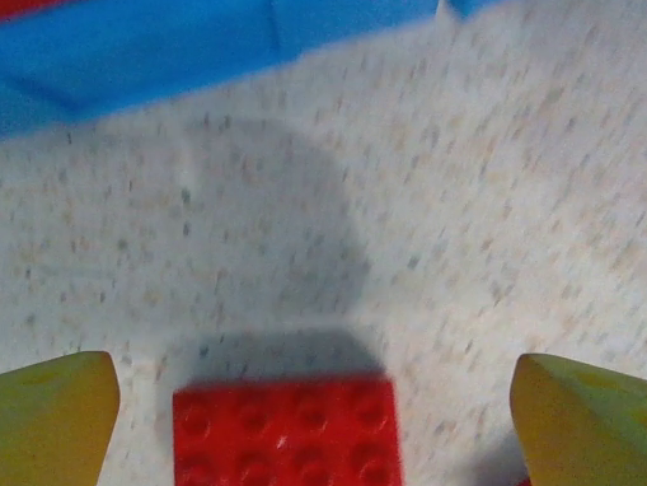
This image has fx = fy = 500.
In the approach direction, what's the distance between the fingertips and the red lego @ column 277, row 442? Reply in plain English. Answer: 23 mm or so.
To point the jaws dead-on at the red lego @ column 277, row 442, how much should they move horizontally and vertically in the gripper's own frame? Reply in plain English. Answer: 9 mm left and 49 mm down.
